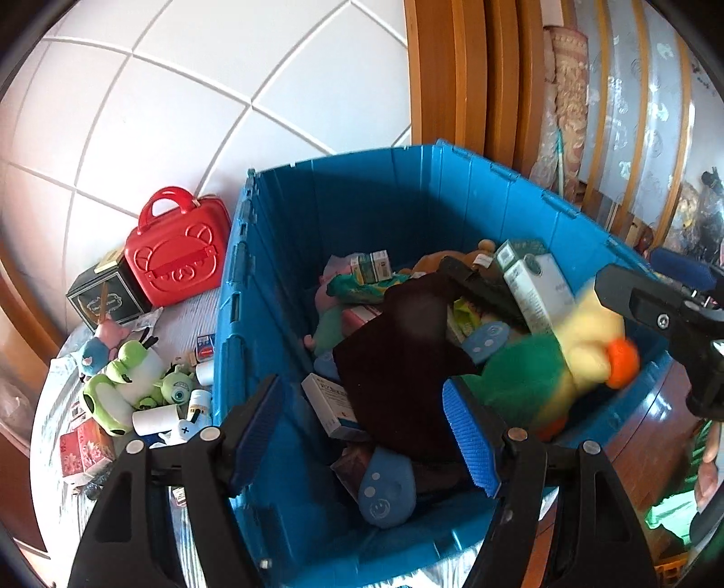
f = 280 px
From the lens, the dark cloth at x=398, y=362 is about 27.2 centimeters away.
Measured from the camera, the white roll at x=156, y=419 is 35.5 centimeters away.
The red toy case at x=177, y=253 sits 54.2 centimeters from the camera.
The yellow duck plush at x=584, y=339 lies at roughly 19.0 centimeters from the camera.
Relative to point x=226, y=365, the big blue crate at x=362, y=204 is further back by 40.3 centimeters.
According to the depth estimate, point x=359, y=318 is 36.7 centimeters from the camera.
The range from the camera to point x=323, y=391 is 25.9 centimeters.
